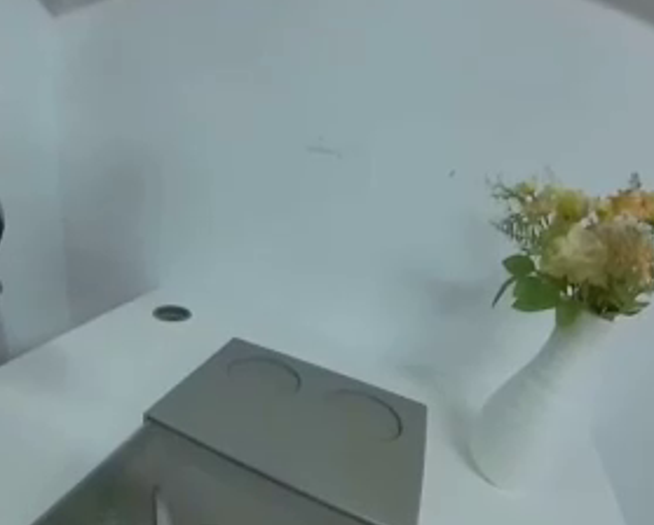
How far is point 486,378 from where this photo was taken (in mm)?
552

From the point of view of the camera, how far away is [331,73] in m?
0.521

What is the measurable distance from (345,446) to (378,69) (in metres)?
0.473

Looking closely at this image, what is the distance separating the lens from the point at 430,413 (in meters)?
0.467

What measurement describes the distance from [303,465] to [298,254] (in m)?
0.370

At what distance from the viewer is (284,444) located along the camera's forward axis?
0.903 ft

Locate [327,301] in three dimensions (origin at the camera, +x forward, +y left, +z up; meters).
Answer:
(0.589, -0.001, -0.061)

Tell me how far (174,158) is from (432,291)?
1.538ft

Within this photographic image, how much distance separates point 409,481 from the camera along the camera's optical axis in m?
0.274

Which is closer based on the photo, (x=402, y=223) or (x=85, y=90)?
(x=402, y=223)

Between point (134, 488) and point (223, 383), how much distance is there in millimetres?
143

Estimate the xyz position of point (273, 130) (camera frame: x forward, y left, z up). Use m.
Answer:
(0.553, 0.072, 0.202)

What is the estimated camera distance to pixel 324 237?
1.870 feet

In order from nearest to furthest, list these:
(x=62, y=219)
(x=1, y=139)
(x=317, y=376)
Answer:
(x=317, y=376)
(x=1, y=139)
(x=62, y=219)

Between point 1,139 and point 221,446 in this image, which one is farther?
point 1,139

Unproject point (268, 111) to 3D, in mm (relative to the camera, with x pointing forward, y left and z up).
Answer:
(550, 76, 232)

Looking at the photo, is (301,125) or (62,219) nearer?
(301,125)

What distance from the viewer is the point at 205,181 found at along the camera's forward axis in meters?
0.593

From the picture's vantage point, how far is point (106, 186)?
63.6cm

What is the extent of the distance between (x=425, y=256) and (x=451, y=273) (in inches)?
1.68

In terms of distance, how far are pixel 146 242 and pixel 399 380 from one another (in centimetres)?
52.0

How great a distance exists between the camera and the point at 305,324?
60.5 centimetres

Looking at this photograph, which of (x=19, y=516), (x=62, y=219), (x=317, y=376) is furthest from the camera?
(x=62, y=219)
